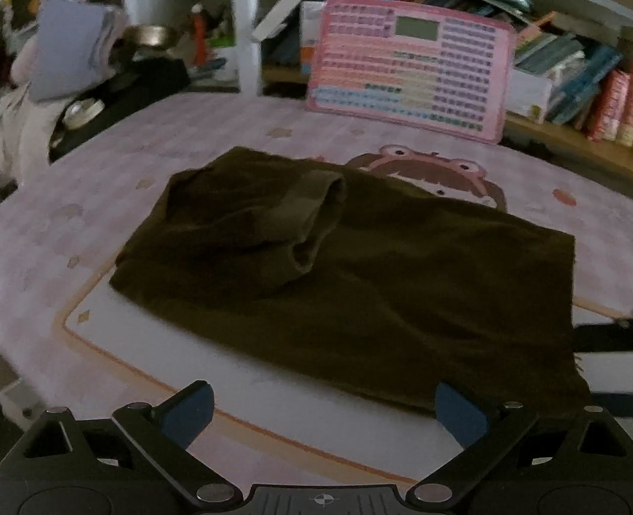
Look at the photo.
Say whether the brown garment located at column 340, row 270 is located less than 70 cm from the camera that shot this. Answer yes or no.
yes
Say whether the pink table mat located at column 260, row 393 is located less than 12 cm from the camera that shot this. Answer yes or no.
no
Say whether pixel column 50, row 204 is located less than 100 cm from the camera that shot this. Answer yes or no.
yes
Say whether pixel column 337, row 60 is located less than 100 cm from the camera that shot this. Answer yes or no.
yes
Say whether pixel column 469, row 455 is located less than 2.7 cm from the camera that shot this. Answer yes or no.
no
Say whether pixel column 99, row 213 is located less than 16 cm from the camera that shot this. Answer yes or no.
no
